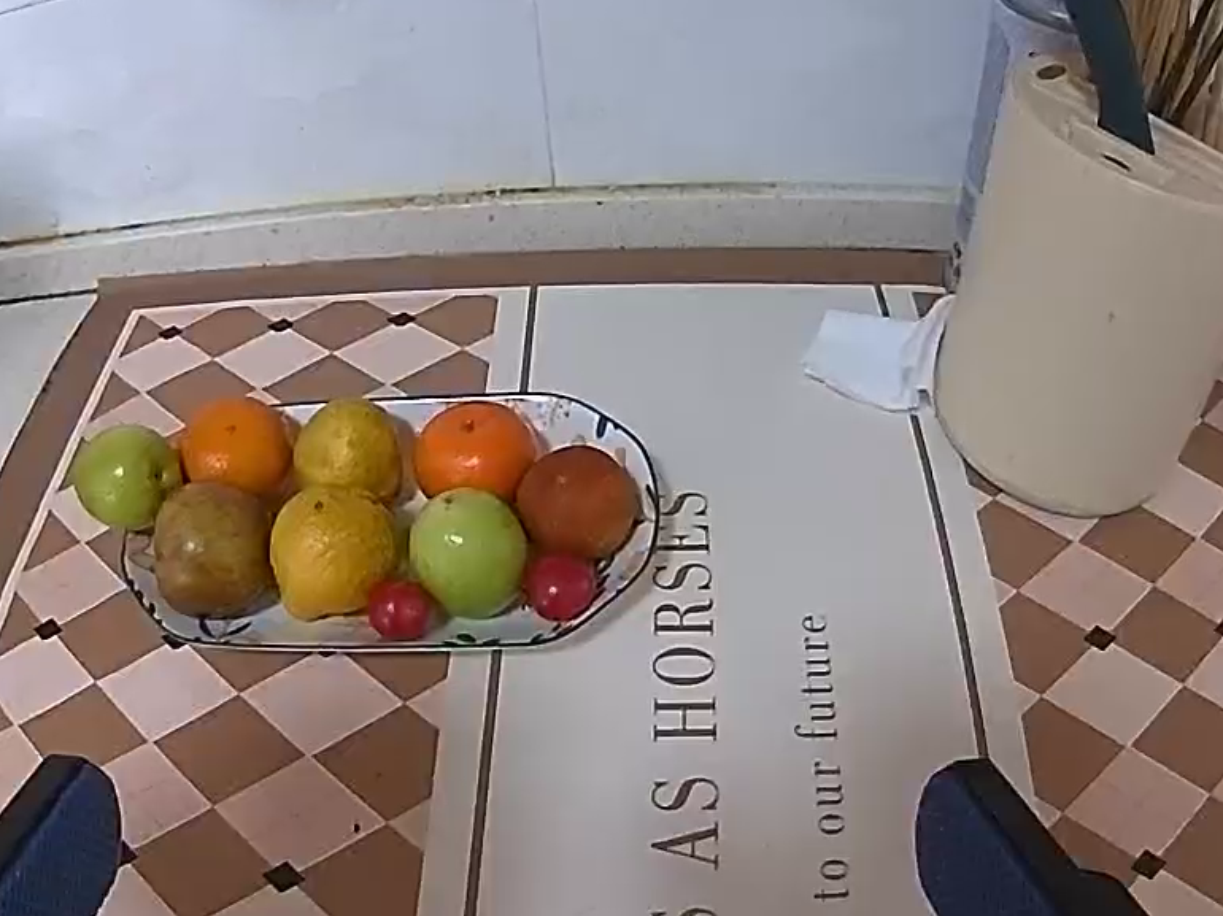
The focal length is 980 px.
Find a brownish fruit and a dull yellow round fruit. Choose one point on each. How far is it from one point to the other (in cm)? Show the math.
Brownish fruit: at (578, 500), depth ≈ 44.2 cm
Dull yellow round fruit: at (331, 535), depth ≈ 43.0 cm
Offset in the image plane ≈ 11.1 cm
Depth offset = 44.2 - 43.0 = 1.2 cm
Distance = √(offset in the image plane² + depth offset²) = √(11.1² + 1.2²) = 11.2 cm
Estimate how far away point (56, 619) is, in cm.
49.2
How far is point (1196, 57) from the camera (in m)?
0.336
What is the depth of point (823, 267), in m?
0.613
